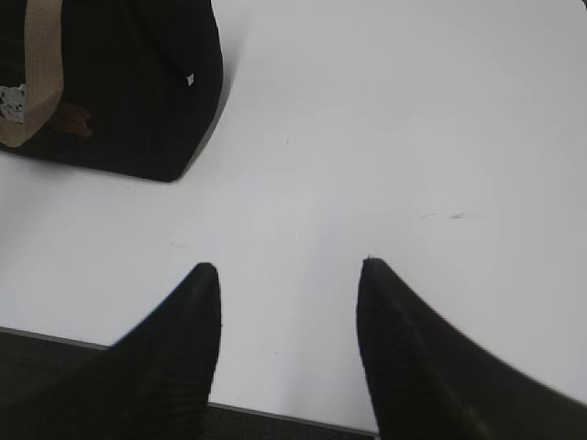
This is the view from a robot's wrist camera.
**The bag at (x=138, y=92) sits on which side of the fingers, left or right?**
left

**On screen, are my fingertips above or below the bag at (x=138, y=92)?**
below

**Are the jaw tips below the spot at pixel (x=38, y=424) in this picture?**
no

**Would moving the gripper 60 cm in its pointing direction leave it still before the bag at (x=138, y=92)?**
no

